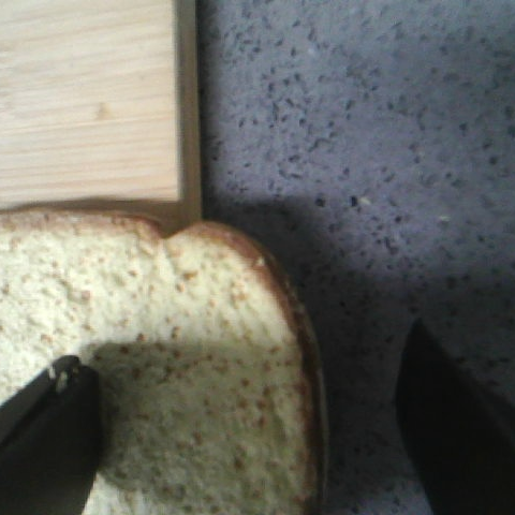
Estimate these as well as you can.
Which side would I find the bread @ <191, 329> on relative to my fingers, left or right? That's left.
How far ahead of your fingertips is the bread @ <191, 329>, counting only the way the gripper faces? About 0.008 meters along the axis.
